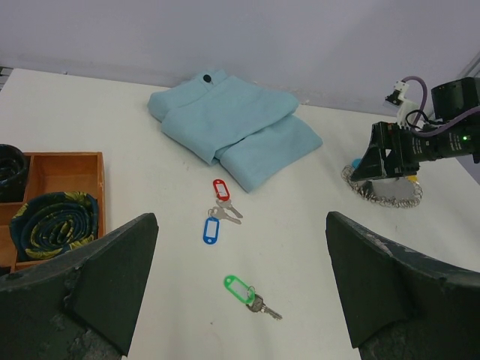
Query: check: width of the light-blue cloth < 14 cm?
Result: no
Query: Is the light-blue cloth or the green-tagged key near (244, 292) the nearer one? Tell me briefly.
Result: The green-tagged key, I think.
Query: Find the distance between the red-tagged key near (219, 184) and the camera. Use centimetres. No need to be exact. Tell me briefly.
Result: 52 cm from the camera.
